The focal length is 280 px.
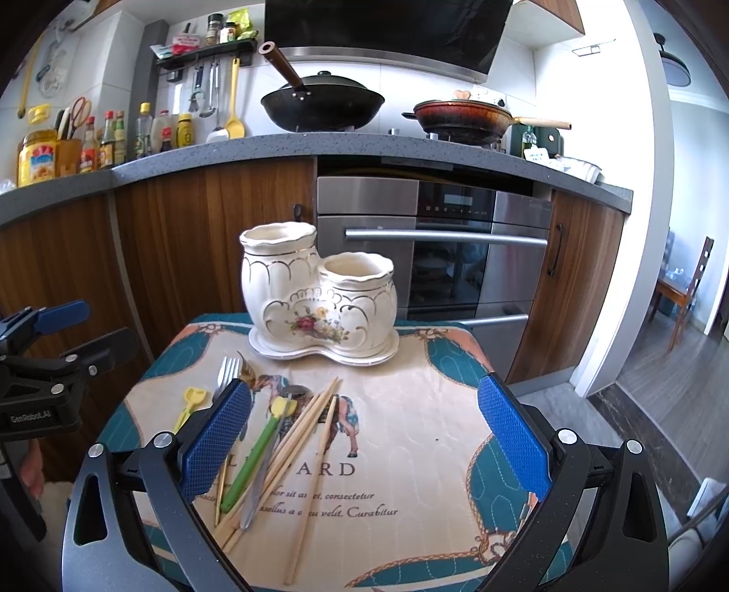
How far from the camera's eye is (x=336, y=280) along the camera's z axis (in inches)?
10.57

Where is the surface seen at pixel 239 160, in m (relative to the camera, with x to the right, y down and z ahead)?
(-0.226, -0.254, 0.423)

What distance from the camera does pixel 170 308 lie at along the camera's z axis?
0.539 m

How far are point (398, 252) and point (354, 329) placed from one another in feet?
1.097

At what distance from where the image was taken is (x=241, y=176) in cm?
45.5

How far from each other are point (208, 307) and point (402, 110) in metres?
0.978

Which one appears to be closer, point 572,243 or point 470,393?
point 470,393

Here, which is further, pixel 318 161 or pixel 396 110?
pixel 396 110

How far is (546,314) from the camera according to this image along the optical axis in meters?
0.742

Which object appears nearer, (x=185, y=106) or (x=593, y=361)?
(x=185, y=106)

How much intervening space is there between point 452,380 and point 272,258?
0.772ft

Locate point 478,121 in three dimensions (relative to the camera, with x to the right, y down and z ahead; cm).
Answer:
(32.2, -51.1, 63.2)

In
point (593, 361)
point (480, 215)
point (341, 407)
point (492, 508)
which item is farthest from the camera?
point (593, 361)

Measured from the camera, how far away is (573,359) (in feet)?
2.940

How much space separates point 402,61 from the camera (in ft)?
2.558

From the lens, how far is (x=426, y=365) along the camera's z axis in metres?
0.325

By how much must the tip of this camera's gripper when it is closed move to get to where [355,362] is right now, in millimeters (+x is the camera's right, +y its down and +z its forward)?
(-11, 31, 172)

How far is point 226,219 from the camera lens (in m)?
0.486

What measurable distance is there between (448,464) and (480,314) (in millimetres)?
550

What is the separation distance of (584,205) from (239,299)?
95.4cm

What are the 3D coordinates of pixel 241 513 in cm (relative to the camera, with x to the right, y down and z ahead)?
(-9.3, 16.0, 15.0)

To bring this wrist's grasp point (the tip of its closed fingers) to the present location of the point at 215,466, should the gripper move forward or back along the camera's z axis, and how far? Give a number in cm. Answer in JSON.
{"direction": "back", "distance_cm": 5.8}

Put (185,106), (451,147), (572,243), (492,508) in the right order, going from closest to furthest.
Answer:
(492,508)
(451,147)
(572,243)
(185,106)

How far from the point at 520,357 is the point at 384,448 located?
0.763 metres

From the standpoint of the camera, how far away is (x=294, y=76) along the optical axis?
1.471 ft

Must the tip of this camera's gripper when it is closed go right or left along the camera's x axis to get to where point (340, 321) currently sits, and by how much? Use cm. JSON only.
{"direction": "left", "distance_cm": 2.5}

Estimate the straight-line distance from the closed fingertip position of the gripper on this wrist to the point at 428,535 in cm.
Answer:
13.9
